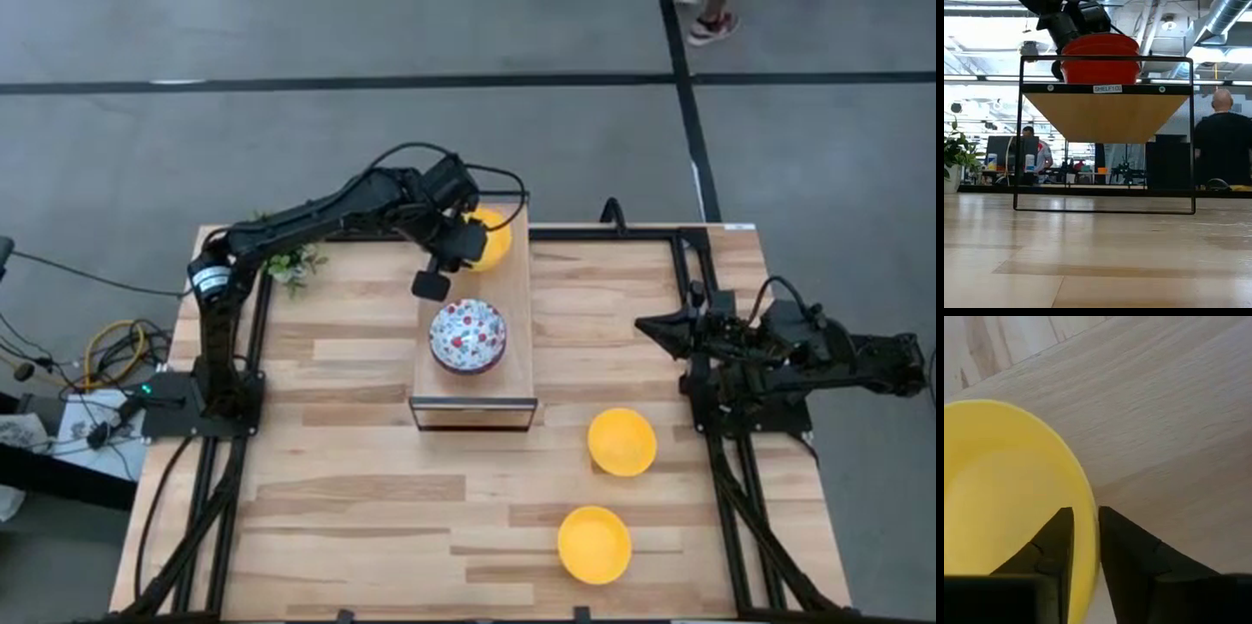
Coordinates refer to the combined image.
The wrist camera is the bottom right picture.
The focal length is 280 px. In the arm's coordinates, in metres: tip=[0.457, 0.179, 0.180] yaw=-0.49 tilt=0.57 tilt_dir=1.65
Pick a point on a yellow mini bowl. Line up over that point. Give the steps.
Yellow mini bowl: pixel (966, 486)
Going straight down, the gripper lands at: (1106, 517)
Gap right in the picture ≈ -0.071 m
Gap up in the picture ≈ 0.016 m
Picture right, in the arm's axes = (cos(yaw), sin(yaw)) = (cos(-0.49), sin(-0.49)) = (0.882, -0.471)
Picture up, in the arm's axes = (-sin(yaw), cos(yaw)) = (0.471, 0.882)
Move = gap right * picture right + gap up * picture up = -0.071 * (0.882, -0.471) + 0.016 * (0.471, 0.882) = (-0.055, 0.048) m
New position = tip + move = (0.457, 0.179) + (-0.055, 0.048) = (0.402, 0.227) m
Length of the move = sqrt((-0.055)^2 + 0.048^2) = 0.073 m
Already lined up (within 0.02 m)? 0.073 >= 0.02, so no
